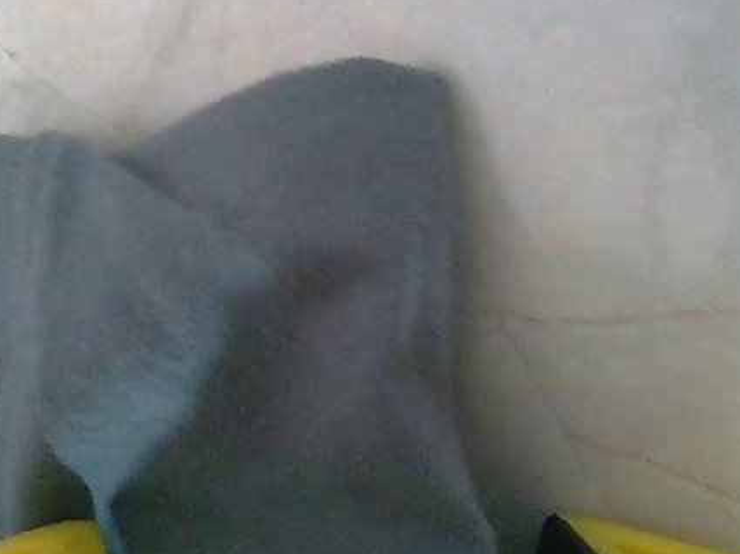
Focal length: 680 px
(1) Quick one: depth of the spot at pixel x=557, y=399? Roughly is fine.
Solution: Depth: 89 mm.
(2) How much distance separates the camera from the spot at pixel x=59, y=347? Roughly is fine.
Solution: It's about 88 mm away.
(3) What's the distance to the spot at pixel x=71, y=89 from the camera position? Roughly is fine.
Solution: Around 121 mm.
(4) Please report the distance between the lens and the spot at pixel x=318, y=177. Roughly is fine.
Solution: It's 87 mm away.
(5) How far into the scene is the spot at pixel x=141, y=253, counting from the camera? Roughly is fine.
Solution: The camera is 89 mm from the spot at pixel x=141, y=253.
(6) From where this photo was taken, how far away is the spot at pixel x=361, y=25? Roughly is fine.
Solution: Estimated at 91 mm.
